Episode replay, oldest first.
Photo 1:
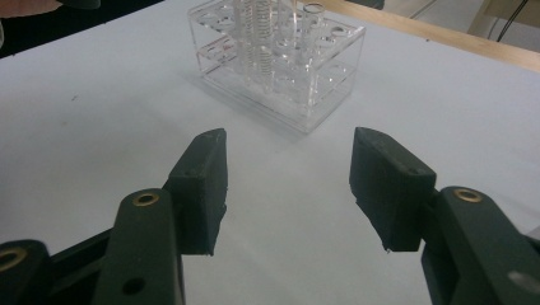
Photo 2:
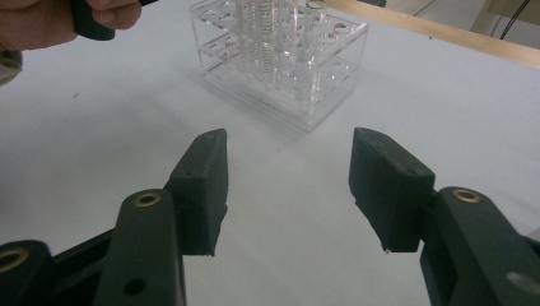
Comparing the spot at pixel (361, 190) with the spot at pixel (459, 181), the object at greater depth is the spot at pixel (459, 181).
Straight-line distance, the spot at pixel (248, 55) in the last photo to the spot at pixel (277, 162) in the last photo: 10.4 centimetres.
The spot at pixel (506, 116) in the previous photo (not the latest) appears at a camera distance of 27.1 centimetres.
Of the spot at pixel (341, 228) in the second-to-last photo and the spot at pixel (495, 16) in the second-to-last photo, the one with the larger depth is the spot at pixel (495, 16) in the second-to-last photo.
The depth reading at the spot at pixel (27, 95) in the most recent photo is 30.2 centimetres.
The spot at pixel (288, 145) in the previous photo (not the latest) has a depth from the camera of 25.1 centimetres.
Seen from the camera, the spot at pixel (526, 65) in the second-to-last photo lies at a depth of 36.3 centimetres.
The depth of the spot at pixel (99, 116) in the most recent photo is 27.7 centimetres.
